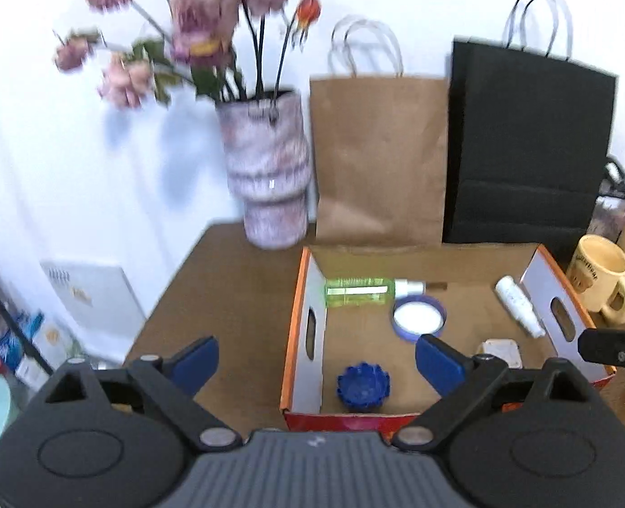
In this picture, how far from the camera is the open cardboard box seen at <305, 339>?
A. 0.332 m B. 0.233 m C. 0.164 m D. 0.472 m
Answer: A. 0.332 m
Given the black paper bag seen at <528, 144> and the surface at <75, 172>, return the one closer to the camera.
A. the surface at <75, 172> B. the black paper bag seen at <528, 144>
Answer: B. the black paper bag seen at <528, 144>
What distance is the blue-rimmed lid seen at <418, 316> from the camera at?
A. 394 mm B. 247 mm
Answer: A. 394 mm
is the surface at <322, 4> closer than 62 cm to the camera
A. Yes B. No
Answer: A. Yes
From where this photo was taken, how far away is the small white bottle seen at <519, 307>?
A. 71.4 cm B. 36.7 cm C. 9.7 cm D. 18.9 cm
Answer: B. 36.7 cm
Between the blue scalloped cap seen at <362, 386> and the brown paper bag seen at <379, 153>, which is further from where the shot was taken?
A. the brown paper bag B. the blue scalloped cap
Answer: A. the brown paper bag
